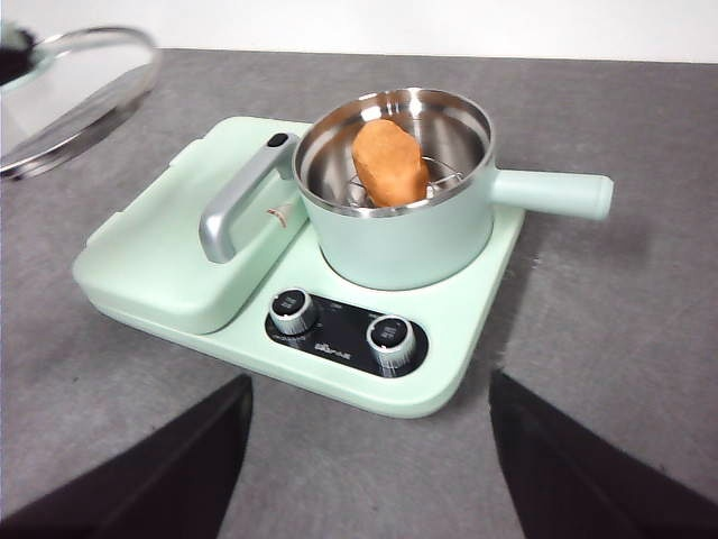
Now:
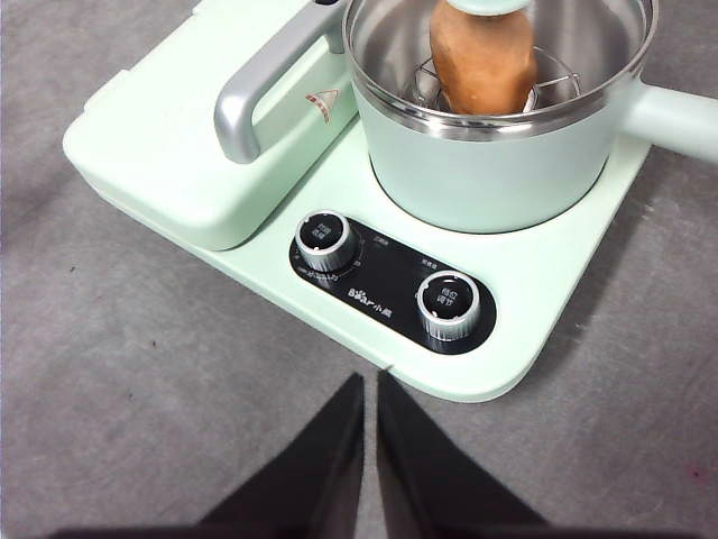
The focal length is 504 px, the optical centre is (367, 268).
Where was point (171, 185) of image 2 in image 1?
[166, 286]
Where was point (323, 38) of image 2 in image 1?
[275, 170]
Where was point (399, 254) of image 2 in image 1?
[351, 313]
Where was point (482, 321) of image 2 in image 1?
[419, 349]
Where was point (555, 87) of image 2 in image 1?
[446, 183]
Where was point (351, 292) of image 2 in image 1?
[317, 346]
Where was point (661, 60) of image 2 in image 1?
[528, 158]
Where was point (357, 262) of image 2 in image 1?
[319, 324]
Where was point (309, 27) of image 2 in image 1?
[264, 163]
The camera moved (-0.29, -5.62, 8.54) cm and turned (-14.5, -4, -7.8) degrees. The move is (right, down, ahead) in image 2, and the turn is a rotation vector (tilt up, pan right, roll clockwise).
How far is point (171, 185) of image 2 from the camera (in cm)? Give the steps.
Match in image 1: (166, 286)
Lens distortion: small
Corrected for the turn = (166, 286) rotated by (14.5, 4, 7.8) degrees = (209, 133)
Disparity in y = 133 - 185 = -52 px
Pixels from centre = 133 - 268 = -135 px
Depth = (focal length * move down - pixels from centre * move ahead) / disparity = (504 * (-5.62) - (-135) * 8.54) / (-52) = (-2832.48 - (-1152.9)) / (-52) = -1679.58 / (-52) = 32.3 cm
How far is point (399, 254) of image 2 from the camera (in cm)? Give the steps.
Match in image 1: (351, 313)
Lens distortion: small
Corrected for the turn = (351, 313) rotated by (14.5, 4, 7.8) degrees = (389, 185)
Disparity in y = 185 - 254 = -69 px
Pixels from centre = 185 - 268 = -83 px
Depth = (focal length * move down - pixels from centre * move ahead) / disparity = (504 * (-5.62) - (-83) * 8.54) / (-69) = (-2832.48 - (-708.82)) / (-69) = -2123.66 / (-69) = 30.8 cm
